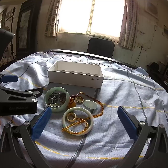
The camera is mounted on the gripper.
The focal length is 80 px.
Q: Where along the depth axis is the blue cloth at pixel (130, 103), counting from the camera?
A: 21.6 cm
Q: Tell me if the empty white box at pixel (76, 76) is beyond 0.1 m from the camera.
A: yes
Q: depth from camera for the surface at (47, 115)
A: 9.1 cm
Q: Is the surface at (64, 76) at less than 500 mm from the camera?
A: yes
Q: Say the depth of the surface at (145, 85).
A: 30.2 cm
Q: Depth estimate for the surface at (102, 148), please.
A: 11.3 cm
